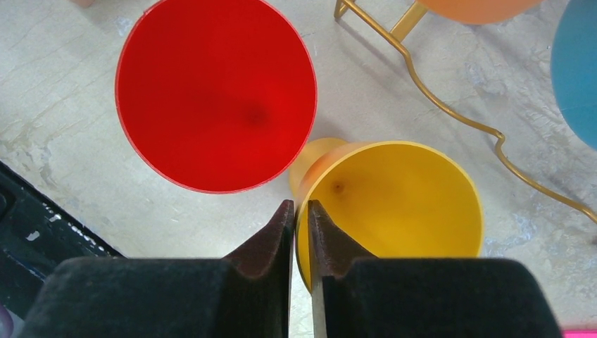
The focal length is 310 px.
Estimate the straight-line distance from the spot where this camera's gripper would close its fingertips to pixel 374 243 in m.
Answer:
0.06

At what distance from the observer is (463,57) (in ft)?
0.92

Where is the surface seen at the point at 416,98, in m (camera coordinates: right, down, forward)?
(0.105, -0.070, 0.284)

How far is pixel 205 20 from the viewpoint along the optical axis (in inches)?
5.37

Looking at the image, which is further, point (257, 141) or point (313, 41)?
point (313, 41)

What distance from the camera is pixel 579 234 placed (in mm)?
300

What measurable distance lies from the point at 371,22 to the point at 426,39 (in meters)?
0.07

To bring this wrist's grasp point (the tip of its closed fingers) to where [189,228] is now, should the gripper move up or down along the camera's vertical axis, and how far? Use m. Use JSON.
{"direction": "down", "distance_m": 0.039}

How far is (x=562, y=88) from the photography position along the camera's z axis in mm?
110

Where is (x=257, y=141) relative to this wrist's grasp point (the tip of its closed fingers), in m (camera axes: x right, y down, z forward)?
(-0.029, -0.037, 0.051)

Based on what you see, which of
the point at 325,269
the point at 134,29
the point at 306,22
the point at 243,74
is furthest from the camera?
the point at 306,22

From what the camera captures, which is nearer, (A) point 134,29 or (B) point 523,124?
(A) point 134,29

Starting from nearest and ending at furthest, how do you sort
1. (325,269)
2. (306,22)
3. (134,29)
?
(325,269), (134,29), (306,22)

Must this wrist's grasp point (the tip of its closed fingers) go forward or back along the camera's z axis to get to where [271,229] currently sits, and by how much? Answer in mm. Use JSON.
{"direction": "back", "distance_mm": 46}

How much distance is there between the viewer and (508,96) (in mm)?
284

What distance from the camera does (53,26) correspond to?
278 mm

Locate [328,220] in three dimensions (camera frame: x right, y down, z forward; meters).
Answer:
(0.009, 0.017, 0.114)

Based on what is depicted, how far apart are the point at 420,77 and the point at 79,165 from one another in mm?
336

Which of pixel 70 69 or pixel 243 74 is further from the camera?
pixel 70 69

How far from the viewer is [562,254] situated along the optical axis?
0.992 feet

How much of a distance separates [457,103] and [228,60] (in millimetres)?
220

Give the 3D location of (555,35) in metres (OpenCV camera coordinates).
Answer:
(0.094, -0.052, 0.113)

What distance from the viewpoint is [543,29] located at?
276 mm

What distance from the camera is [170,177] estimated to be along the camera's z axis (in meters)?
0.12

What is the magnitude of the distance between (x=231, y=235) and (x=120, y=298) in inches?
11.00

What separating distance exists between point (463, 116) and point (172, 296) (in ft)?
0.94

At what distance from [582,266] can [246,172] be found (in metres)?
0.36
